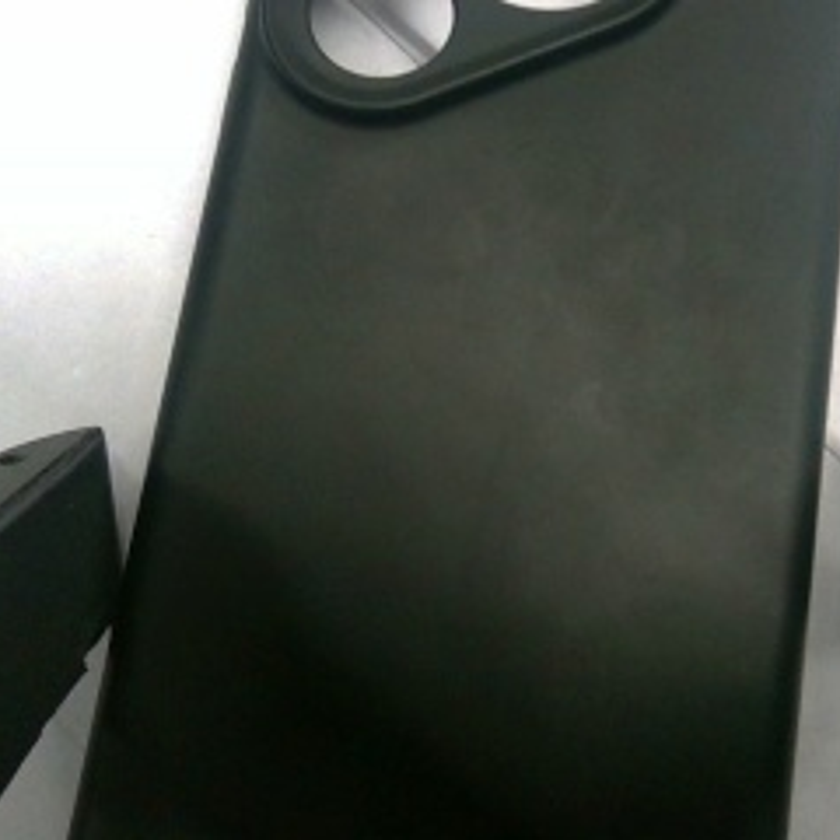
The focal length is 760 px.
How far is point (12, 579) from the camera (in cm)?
6.3
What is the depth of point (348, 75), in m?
0.09
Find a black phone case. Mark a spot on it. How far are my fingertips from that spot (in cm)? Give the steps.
Where the fingertips would meet: at (482, 463), depth: about 11.2 cm
Black phone case: at (463, 621), depth: about 8.2 cm
Forward = object depth - fingertip depth = 8.2 - 11.2 = -3.0 cm
Right of the fingertips: about -0.4 cm
Down from the fingertips: about 1.5 cm
Distance = sqrt(forward^2 + right^2 + down^2) = sqrt((-3.0)^2 + (-0.4)^2 + 1.5^2) = 3.4 cm
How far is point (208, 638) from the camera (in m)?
0.08
